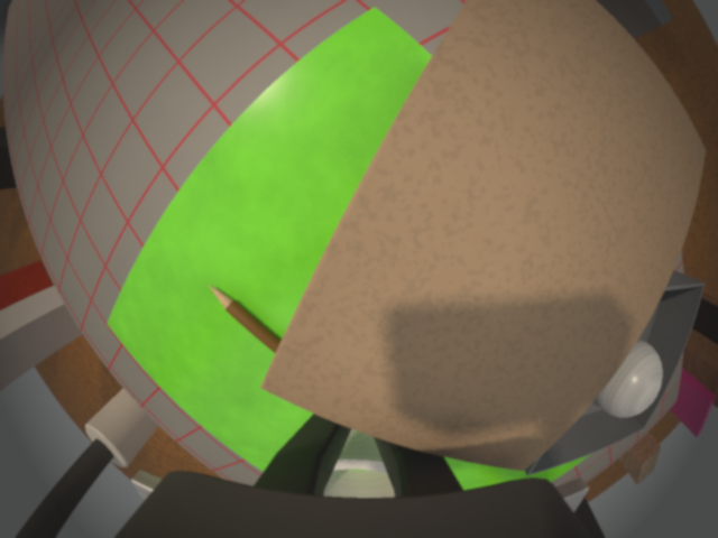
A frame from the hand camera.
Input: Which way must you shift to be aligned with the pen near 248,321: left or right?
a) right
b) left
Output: b
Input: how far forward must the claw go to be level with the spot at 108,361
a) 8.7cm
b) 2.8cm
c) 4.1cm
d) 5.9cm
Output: d
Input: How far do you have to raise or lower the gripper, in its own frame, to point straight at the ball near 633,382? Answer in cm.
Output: Down by 1.5cm.
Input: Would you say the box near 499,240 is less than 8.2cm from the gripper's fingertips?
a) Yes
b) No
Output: b
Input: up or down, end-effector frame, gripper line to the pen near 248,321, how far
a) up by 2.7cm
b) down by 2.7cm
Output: a
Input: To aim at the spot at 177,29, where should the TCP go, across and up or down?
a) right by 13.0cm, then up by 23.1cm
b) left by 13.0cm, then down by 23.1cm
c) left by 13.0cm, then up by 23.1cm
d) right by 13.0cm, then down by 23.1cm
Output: c
